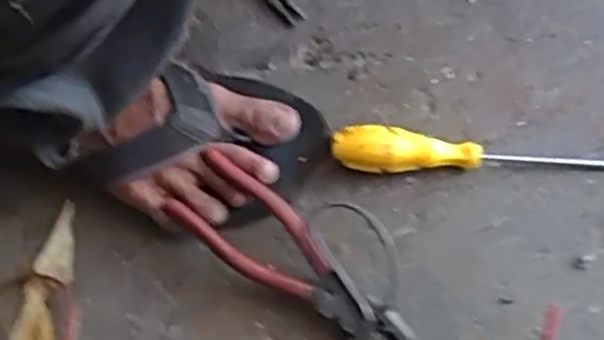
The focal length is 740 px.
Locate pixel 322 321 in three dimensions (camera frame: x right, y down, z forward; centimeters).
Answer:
(1.5, 10.8, 52.9)

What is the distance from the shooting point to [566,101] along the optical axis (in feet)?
1.826

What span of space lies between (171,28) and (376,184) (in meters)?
0.205

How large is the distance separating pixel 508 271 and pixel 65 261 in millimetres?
323

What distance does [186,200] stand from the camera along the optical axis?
53.3 centimetres

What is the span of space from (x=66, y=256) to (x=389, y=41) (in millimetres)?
293

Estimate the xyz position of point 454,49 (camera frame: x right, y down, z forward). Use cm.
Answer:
(12.0, -9.5, 57.2)

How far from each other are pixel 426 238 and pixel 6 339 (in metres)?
0.309

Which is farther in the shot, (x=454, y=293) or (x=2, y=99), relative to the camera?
(x=454, y=293)

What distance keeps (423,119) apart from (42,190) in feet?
0.960

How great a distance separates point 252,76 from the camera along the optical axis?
57.9 centimetres

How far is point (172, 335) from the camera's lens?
0.539 m

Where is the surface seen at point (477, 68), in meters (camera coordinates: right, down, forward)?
(0.137, -0.079, 0.566)

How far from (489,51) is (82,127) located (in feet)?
1.013

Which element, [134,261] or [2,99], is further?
[134,261]

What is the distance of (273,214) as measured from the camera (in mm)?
534

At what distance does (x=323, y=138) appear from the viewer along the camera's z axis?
1.815ft

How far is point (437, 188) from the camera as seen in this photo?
54.6cm

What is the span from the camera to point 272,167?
0.545 metres

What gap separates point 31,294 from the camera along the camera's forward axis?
54.8 cm

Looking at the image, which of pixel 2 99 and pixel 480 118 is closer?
pixel 2 99
